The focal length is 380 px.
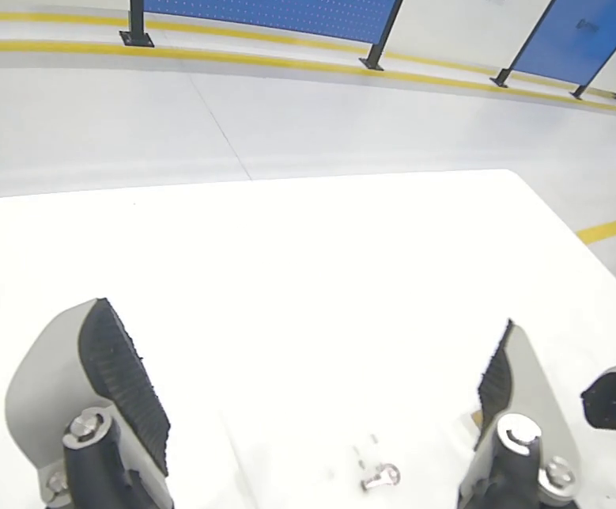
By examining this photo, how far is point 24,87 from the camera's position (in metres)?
1.484

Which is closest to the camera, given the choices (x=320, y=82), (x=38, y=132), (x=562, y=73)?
(x=38, y=132)

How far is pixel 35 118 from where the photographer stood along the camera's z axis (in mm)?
1404

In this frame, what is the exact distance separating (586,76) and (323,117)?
3403 mm

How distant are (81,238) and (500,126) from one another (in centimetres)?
297.9

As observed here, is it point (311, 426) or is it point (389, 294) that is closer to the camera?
point (311, 426)

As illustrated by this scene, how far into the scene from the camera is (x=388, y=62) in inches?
109.94

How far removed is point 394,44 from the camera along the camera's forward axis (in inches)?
107.45

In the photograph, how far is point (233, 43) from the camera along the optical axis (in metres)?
2.232

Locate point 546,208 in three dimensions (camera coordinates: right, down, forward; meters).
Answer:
(0.486, -0.096, 0.761)

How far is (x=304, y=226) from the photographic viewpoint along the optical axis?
51.6cm

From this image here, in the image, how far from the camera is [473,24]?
286.2 cm

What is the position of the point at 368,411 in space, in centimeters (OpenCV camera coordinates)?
(6.1, 16.0, 36.8)

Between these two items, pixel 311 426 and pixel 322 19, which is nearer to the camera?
pixel 311 426

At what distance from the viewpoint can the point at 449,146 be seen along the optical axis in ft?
7.544

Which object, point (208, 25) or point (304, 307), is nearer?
point (304, 307)

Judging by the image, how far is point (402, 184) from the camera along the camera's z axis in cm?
65.3

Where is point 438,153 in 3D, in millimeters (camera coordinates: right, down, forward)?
(738, -565, 2198)

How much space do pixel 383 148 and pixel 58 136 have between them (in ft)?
4.665

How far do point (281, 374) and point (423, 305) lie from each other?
0.220 metres

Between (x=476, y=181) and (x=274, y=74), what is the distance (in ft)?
5.507

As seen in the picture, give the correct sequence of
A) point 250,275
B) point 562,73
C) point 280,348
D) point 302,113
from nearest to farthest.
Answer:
point 280,348 < point 250,275 < point 302,113 < point 562,73

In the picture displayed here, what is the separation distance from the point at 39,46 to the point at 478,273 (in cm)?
196.1
